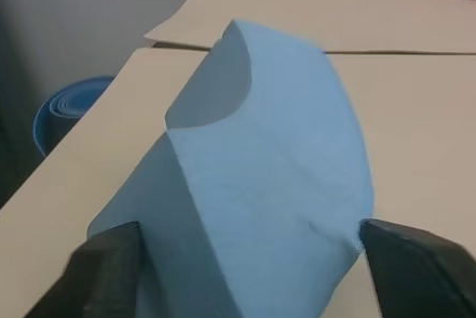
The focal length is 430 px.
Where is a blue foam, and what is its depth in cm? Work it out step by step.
Pixel: (249, 198)
Opposite edges: (141, 162), (332, 292)
Span in pixels = sqrt((332 - 141)**2 + (292 - 162)**2) = 231 px
Real span ~ 5.1 cm
Depth = focal length * real span / span in pixels = 430 * 5.1 / 231 = 9.5 cm
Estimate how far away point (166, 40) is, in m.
0.324
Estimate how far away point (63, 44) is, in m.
0.866
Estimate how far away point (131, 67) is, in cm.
29.2
